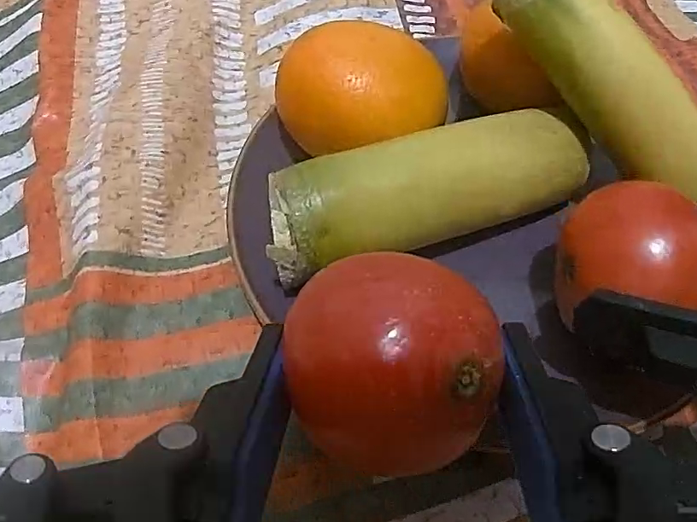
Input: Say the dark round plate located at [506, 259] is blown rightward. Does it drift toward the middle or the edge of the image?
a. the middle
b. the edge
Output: b.
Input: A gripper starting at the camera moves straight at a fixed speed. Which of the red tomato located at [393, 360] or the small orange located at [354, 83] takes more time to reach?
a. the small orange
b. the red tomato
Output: a.
